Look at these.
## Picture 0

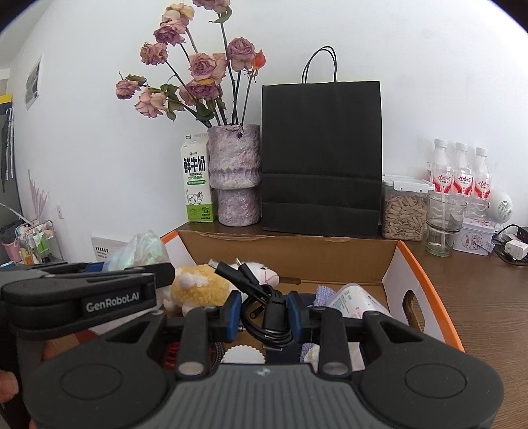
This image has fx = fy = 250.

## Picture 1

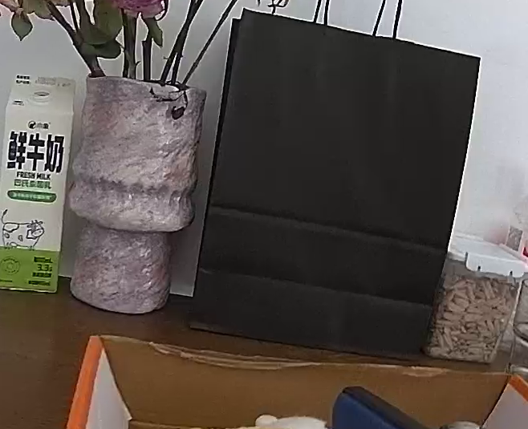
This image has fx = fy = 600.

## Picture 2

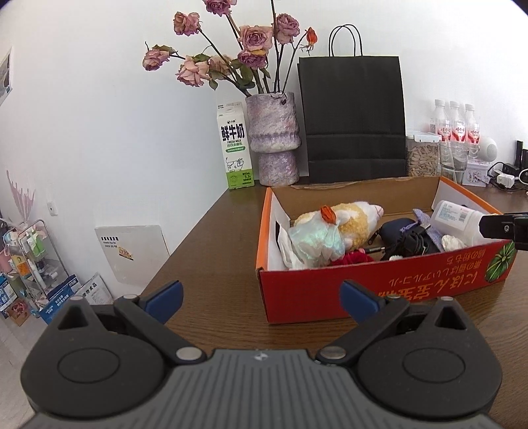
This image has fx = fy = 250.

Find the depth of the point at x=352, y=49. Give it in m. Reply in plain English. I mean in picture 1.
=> Depth: 0.584 meters.
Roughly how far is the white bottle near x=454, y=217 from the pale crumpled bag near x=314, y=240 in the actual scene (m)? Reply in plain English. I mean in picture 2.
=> Estimated: 0.184 meters.
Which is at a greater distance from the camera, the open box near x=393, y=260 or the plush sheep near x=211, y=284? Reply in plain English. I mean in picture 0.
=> The open box, I'd say.
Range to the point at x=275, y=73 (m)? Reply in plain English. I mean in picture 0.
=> 0.513 meters, roughly.
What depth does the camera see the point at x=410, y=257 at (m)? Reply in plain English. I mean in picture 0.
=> Somewhere near 0.243 meters.
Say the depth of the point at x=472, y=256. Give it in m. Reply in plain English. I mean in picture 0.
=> I'd estimate 0.364 meters.
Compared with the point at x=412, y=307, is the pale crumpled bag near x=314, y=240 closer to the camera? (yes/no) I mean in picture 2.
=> no
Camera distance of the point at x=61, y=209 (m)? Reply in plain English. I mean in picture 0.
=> Around 1.091 meters.
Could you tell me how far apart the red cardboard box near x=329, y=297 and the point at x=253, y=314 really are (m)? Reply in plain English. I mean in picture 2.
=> It's about 0.089 meters.
